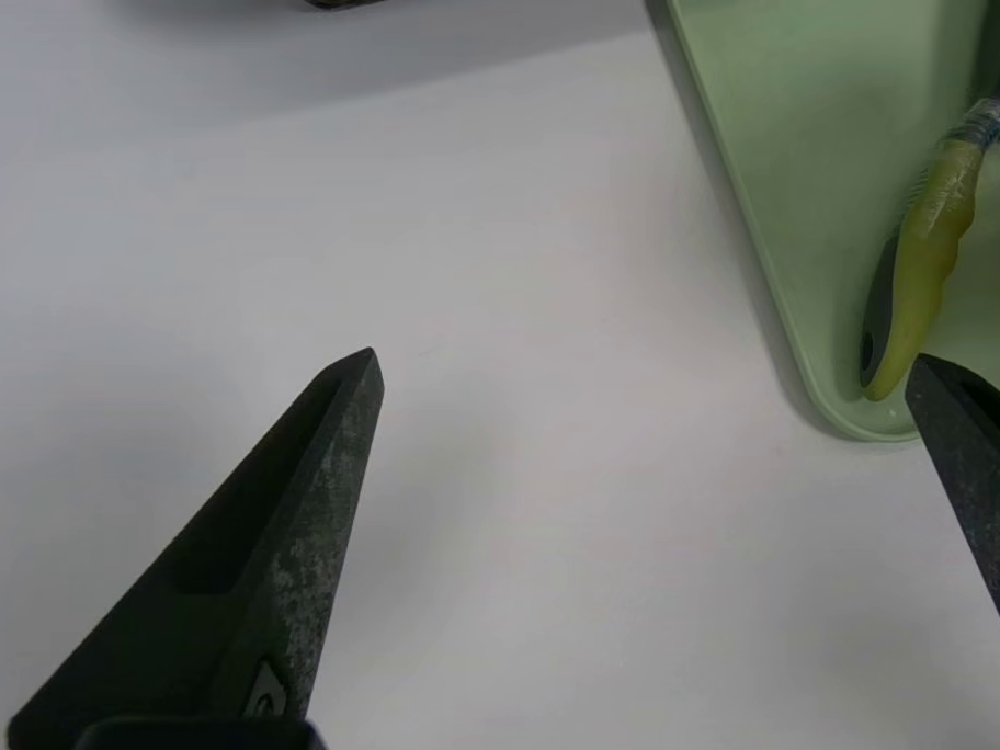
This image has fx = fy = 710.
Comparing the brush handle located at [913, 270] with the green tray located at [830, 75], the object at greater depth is the green tray.
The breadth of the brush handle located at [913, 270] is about 3 centimeters.
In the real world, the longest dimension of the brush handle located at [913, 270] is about 12 centimeters.
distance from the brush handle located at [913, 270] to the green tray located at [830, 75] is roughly 12 centimeters
